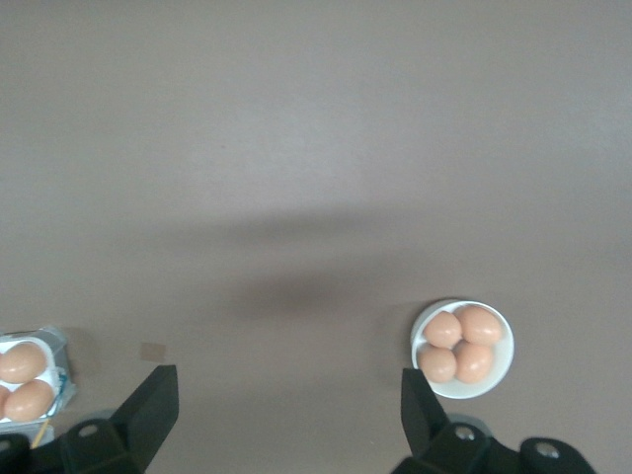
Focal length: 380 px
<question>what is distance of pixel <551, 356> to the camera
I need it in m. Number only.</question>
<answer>0.498</answer>
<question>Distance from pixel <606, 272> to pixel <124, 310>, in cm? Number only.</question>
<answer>60.4</answer>
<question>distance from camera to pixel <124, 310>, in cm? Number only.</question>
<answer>45.6</answer>
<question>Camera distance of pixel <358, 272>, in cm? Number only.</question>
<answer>46.6</answer>
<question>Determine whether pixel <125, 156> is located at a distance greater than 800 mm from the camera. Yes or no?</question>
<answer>No.</answer>
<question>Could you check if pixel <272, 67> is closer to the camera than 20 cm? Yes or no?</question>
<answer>No.</answer>
